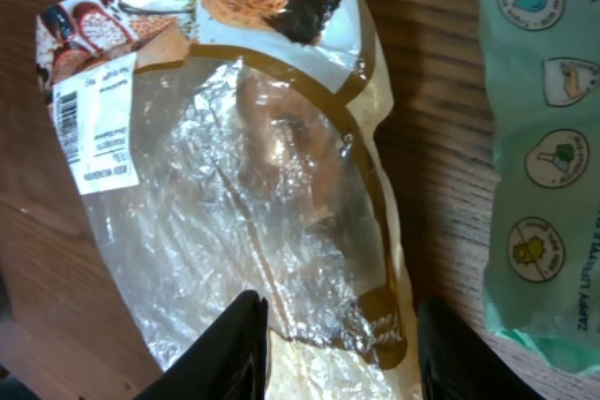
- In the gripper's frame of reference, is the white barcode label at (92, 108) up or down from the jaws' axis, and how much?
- 2.7 cm up
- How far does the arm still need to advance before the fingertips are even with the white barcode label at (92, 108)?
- Approximately 5.9 cm
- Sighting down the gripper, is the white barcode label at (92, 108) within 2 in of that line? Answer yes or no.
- No
